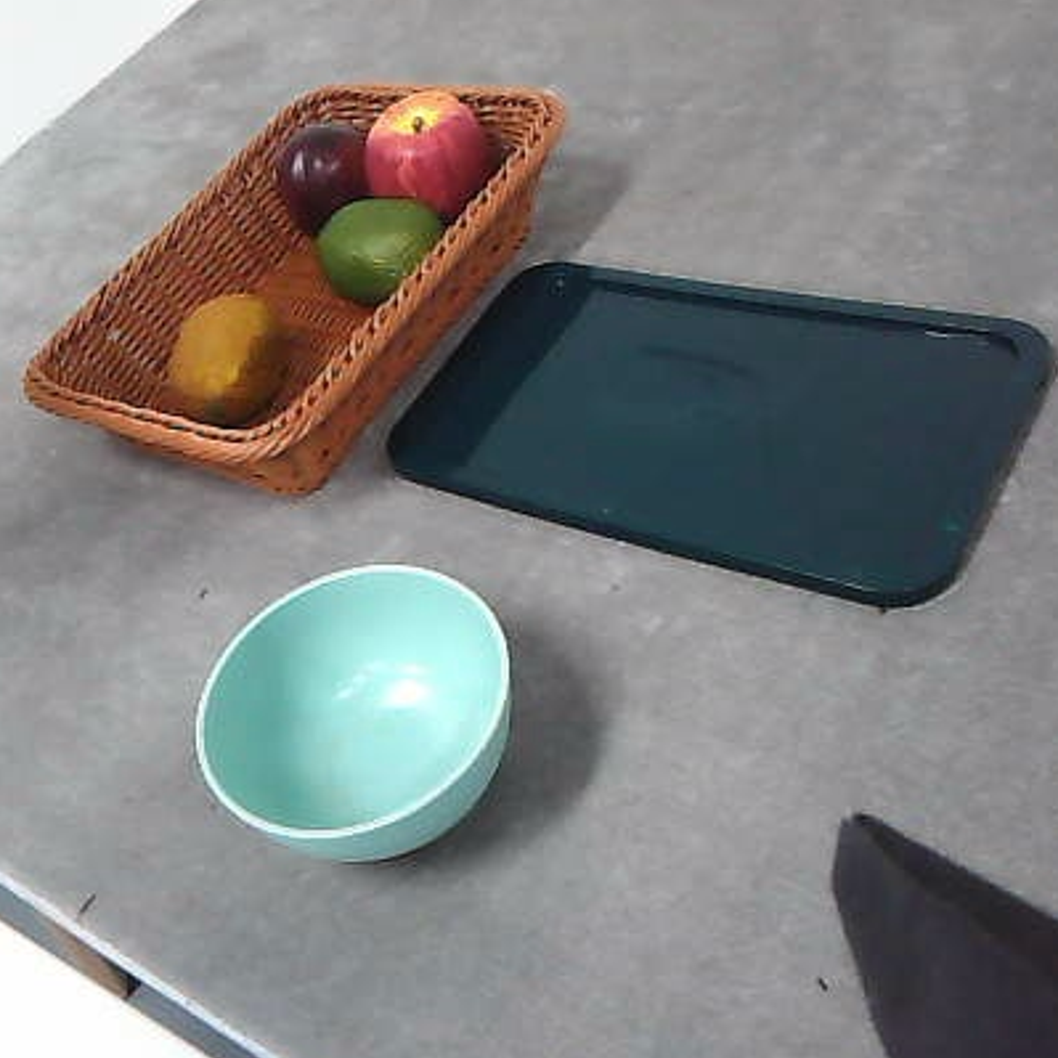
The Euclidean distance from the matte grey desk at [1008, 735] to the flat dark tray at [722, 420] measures 191 millimetres.
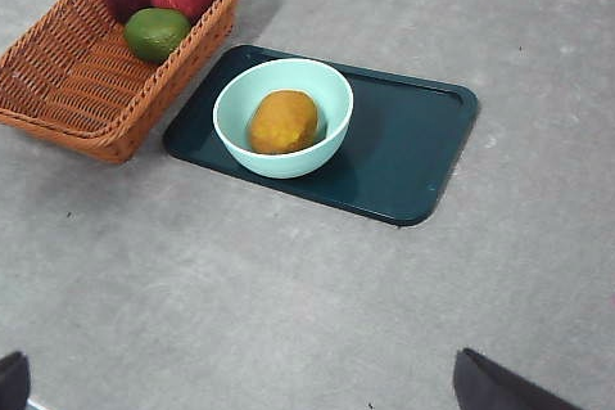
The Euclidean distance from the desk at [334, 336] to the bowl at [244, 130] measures 206 millimetres.
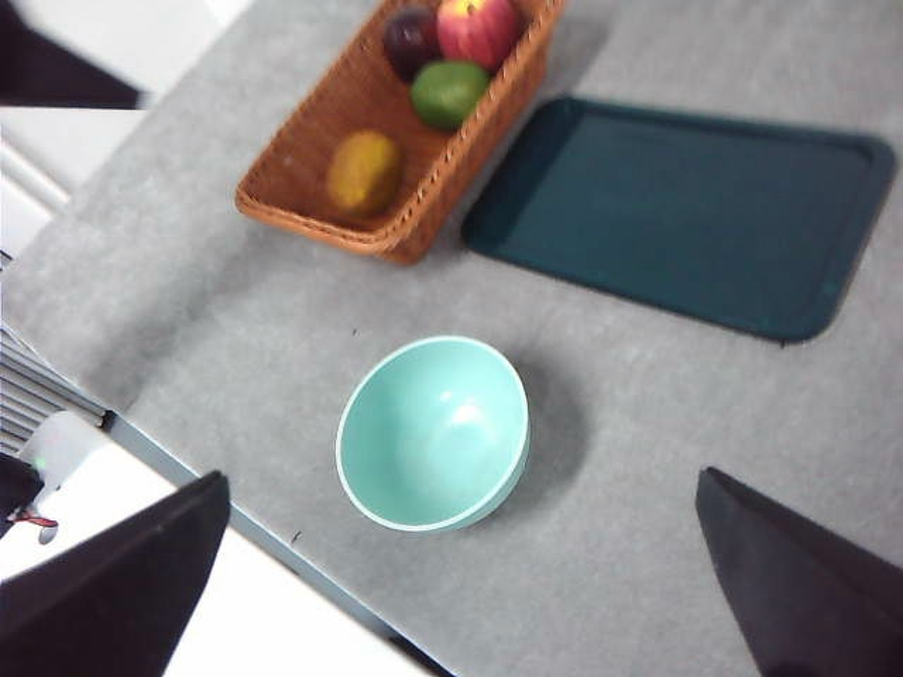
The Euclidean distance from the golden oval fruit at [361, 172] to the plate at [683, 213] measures 248 millimetres.
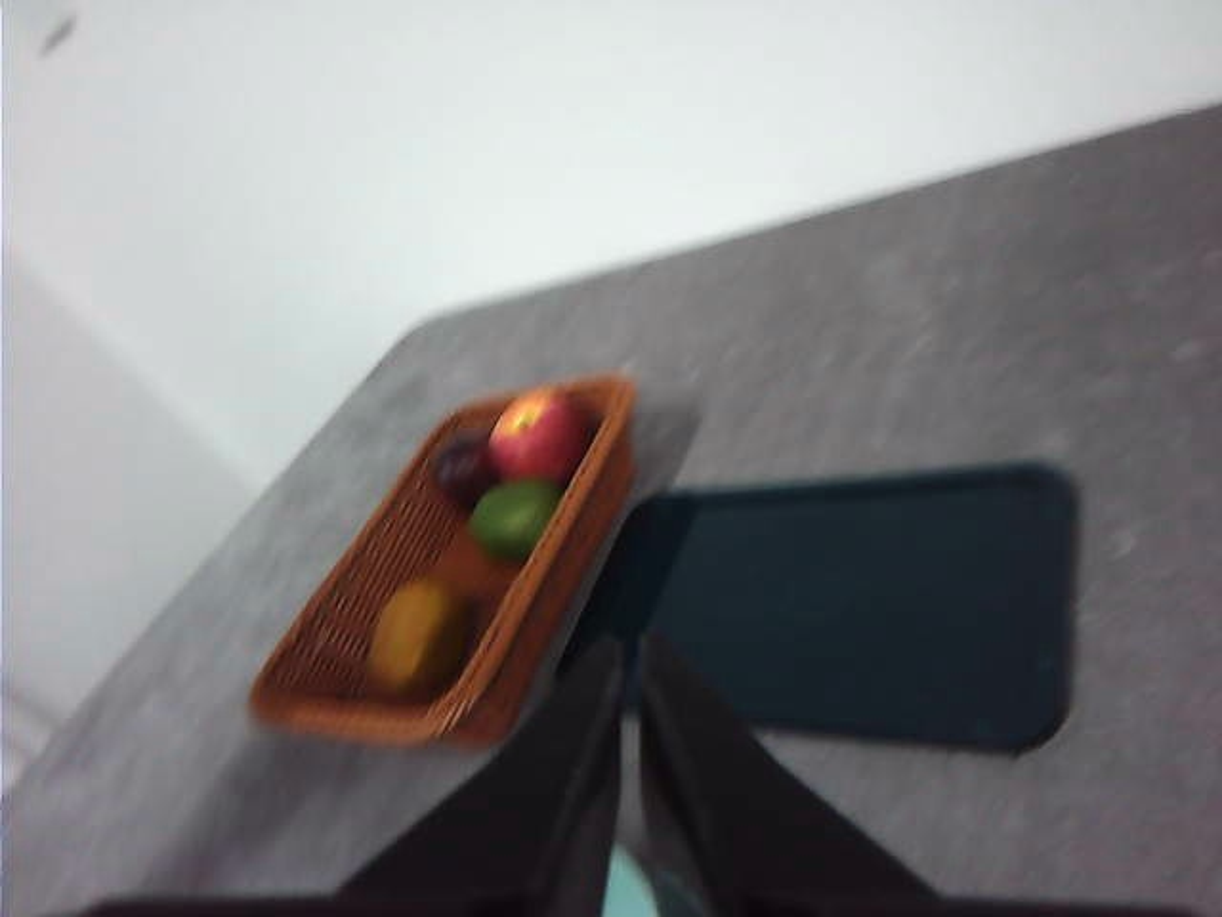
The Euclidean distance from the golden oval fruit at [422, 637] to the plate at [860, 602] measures 255 millimetres.
